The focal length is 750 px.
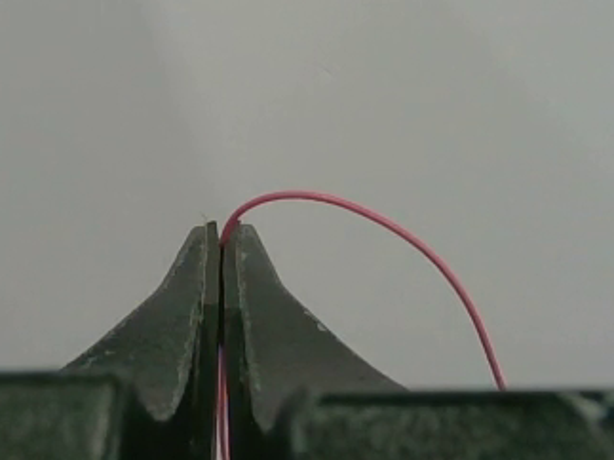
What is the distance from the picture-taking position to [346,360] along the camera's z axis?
0.281ft

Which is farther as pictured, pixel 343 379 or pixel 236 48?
pixel 236 48

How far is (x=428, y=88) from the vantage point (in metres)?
0.348

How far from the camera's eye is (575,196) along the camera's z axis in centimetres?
35.1

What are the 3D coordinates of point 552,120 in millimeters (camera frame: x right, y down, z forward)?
(111, -50, 347)

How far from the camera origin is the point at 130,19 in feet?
1.149

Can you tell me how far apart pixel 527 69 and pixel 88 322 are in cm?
24.2

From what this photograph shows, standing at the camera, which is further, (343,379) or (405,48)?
(405,48)

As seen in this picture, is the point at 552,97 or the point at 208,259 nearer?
the point at 208,259

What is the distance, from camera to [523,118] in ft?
1.141

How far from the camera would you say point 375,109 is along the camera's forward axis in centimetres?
35.0

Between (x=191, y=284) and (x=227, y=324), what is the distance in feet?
0.044

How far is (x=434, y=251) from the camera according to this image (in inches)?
14.04

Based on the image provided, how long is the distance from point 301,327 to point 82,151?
29.1 cm

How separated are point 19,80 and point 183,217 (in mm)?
108

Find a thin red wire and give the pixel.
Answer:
(375,215)

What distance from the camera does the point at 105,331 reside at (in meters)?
0.370

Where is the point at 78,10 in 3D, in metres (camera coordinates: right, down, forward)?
(-0.113, -0.108, 0.351)
